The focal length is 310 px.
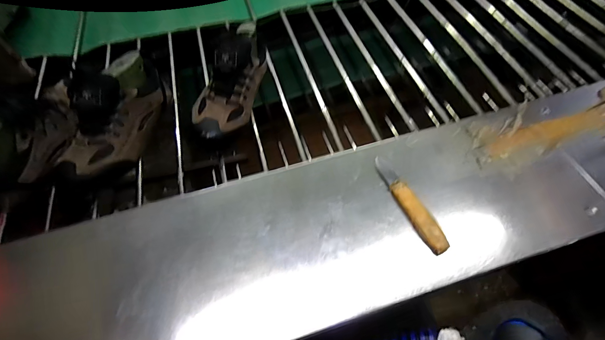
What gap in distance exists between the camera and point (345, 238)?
42.9cm

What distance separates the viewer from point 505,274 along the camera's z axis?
105.7cm

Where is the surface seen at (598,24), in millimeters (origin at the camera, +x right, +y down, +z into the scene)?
(690, -339, 732)

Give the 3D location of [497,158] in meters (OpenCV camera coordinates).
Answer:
(0.307, -0.019, 0.493)

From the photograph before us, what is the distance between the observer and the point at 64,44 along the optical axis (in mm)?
745

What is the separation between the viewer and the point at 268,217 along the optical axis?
44.9cm

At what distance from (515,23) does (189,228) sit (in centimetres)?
84.1

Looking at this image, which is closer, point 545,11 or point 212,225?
point 212,225

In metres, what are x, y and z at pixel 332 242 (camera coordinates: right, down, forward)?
(0.041, 0.099, 0.428)

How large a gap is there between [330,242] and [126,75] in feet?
1.410

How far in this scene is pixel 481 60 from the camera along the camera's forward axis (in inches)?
25.93

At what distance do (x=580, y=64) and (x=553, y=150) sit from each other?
317mm

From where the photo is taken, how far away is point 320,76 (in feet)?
3.577

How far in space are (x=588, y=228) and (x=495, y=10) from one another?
570 millimetres

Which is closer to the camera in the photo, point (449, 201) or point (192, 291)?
point (192, 291)

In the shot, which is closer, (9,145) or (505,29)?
(9,145)

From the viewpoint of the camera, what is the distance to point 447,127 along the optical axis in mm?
534

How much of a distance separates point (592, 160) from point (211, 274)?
0.587 metres

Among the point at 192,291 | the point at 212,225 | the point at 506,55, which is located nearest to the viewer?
the point at 192,291

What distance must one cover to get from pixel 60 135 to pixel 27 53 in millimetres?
342

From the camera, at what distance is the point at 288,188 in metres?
0.462

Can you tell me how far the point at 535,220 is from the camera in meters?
0.448

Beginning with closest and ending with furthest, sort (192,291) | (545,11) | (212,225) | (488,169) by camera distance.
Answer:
(192,291), (212,225), (488,169), (545,11)
